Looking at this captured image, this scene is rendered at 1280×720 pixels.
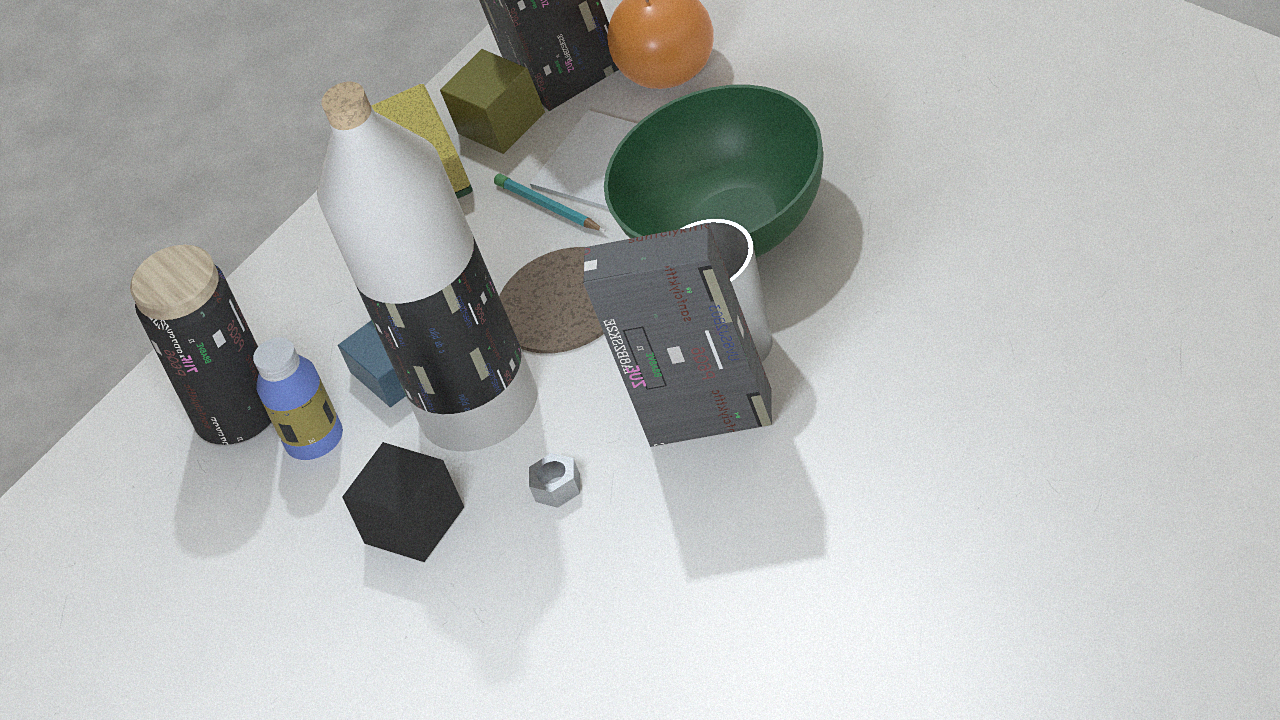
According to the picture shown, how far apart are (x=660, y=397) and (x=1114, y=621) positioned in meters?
0.38

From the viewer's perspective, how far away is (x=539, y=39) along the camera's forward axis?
12.237 ft

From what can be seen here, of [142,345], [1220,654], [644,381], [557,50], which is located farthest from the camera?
[142,345]

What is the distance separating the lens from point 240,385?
358.4 cm

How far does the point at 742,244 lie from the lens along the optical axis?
137.95 inches

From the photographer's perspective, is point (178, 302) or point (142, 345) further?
point (142, 345)

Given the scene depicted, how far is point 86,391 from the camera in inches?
187.39

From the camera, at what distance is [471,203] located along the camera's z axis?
373.0 cm

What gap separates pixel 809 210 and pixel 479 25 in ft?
4.53

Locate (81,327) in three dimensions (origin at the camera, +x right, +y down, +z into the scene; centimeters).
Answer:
(-53.4, -3.1, 482.2)

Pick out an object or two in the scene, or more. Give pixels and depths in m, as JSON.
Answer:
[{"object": "bottle", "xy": [421, 277], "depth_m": 3.433}, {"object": "pencil", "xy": [546, 202], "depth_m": 3.696}]

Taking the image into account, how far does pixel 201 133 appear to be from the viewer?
195.52 inches

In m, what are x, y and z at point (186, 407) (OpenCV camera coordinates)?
(-0.324, 0.034, 3.607)

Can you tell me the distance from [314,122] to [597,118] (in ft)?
3.99

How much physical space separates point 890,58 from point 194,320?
0.56 meters

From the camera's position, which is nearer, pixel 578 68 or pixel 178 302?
pixel 178 302

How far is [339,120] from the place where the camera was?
11.036ft

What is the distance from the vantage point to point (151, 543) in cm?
358.0
